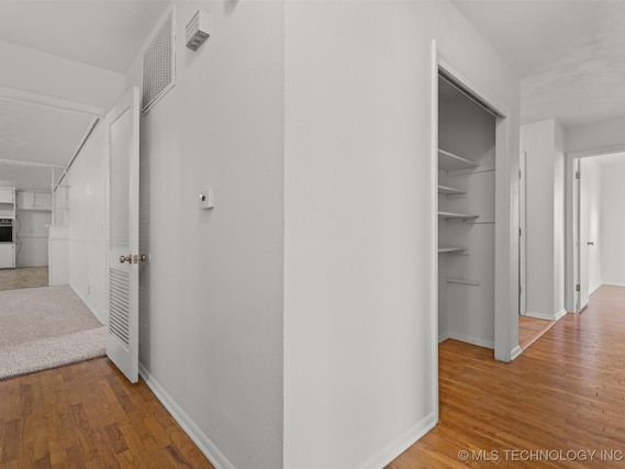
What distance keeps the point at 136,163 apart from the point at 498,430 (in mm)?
2798

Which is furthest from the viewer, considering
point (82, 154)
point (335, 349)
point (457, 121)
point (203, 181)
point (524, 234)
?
point (82, 154)

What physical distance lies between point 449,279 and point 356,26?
2724mm

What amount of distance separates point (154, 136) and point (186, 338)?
1.42 m

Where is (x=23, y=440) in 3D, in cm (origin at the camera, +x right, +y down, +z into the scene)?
(-154, 110, 178)

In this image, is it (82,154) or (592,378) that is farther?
(82,154)

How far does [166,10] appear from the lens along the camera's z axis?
2170 mm

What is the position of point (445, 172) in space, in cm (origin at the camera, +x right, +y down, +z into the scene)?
(139, -64, 355)

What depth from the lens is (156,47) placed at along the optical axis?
230 cm

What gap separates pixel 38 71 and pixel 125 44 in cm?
76

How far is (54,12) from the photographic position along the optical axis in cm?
218

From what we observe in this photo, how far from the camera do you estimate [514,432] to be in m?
1.87

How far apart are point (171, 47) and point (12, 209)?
10.6m

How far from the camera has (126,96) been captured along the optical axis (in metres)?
2.46

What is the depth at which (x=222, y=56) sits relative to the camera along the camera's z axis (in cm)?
158

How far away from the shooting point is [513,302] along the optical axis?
2.91 meters

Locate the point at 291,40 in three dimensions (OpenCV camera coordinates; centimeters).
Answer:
(-8, -71, 123)

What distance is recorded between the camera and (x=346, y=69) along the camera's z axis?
143 cm

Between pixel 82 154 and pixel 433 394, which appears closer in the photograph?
pixel 433 394

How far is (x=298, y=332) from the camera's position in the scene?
1247mm

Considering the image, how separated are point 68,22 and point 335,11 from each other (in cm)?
204

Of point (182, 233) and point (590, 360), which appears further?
point (590, 360)

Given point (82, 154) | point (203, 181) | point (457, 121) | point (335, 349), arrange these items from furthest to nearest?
point (82, 154) → point (457, 121) → point (203, 181) → point (335, 349)
